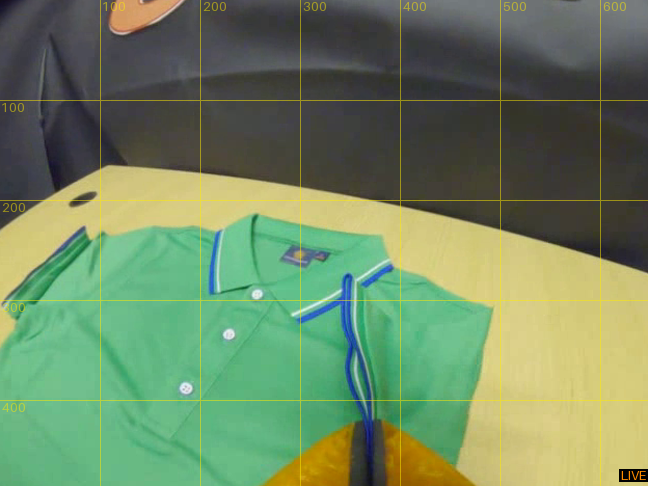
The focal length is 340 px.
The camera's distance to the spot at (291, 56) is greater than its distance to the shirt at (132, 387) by 175 mm.
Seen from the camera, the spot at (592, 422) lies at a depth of 137 mm.
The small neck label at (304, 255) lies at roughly 312 mm from the camera.
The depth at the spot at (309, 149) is 419 mm.
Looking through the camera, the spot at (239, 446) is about 146 mm away.
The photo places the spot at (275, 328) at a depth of 227 mm.
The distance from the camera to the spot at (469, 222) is 385 mm.
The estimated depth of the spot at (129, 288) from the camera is 259 mm.
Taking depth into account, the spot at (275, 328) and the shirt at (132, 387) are 115 mm apart.
